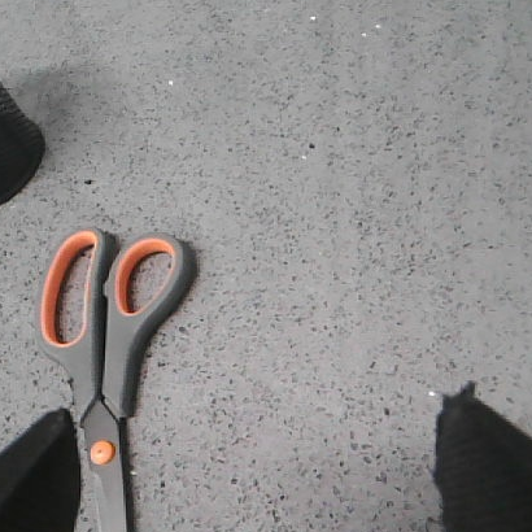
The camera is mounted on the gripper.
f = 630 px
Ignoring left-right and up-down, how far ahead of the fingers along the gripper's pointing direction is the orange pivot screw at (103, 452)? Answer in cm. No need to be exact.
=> 13 cm.
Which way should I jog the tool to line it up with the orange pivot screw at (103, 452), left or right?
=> Left.
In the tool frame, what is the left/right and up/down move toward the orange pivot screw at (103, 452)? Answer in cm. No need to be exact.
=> Left: 7 cm, down: 9 cm.
